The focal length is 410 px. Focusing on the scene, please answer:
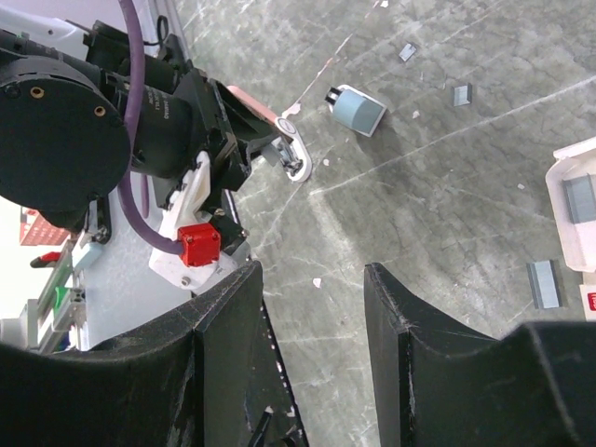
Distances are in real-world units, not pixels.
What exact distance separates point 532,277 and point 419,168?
0.108 m

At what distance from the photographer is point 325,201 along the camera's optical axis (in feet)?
1.173

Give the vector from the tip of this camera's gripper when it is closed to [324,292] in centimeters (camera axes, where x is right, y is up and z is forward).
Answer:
(1.8, -4.1, 19.5)

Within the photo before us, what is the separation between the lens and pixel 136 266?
2.130ft

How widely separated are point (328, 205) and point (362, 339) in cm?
11.7

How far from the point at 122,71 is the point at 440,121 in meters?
0.433

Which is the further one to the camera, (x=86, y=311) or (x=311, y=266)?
(x=86, y=311)

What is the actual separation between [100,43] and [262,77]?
0.210 meters

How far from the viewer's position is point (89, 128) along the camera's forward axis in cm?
17.1

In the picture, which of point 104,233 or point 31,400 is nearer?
point 31,400

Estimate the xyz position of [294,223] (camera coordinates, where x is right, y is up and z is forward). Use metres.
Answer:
(-0.002, 0.001, 0.385)

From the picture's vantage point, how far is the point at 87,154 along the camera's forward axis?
0.175 meters

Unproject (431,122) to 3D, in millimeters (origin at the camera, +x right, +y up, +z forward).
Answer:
(97, 73, 287)

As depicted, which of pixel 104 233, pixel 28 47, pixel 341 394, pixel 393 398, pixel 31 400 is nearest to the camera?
pixel 31 400

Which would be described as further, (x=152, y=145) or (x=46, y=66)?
(x=152, y=145)

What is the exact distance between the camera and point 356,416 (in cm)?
30.3

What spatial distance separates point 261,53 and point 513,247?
361 millimetres

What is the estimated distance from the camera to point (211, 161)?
0.852ft

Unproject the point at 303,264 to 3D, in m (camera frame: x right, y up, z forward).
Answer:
(0.005, -0.037, 0.368)

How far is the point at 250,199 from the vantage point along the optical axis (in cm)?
44.6

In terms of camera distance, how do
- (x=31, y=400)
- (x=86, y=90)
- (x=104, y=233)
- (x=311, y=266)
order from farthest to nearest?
(x=104, y=233) → (x=311, y=266) → (x=86, y=90) → (x=31, y=400)

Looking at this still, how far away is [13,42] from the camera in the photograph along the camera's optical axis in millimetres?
207

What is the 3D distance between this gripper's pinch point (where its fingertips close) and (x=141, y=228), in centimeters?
11.0

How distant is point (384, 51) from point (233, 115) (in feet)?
0.443

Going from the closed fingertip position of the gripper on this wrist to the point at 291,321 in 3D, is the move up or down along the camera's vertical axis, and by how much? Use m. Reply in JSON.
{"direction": "down", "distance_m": 0.072}

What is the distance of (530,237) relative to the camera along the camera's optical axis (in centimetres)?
22.6

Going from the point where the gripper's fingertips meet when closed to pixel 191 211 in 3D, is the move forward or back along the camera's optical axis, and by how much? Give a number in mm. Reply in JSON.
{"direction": "forward", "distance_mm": 104}
